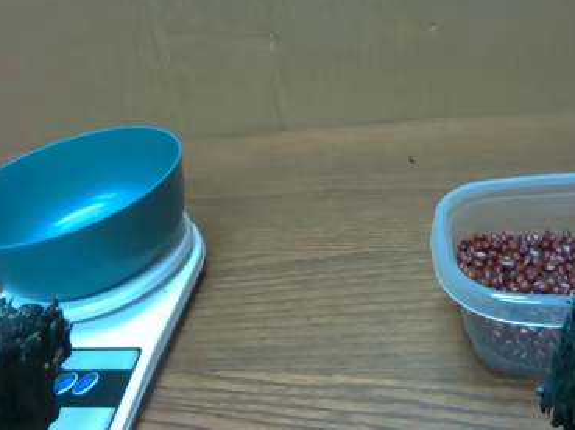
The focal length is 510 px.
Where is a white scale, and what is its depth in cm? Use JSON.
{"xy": [126, 320], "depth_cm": 34.1}
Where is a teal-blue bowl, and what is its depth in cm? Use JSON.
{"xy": [81, 187], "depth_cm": 43.8}
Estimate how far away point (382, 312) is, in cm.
34.4
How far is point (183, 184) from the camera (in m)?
0.382
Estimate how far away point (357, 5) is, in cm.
57.0
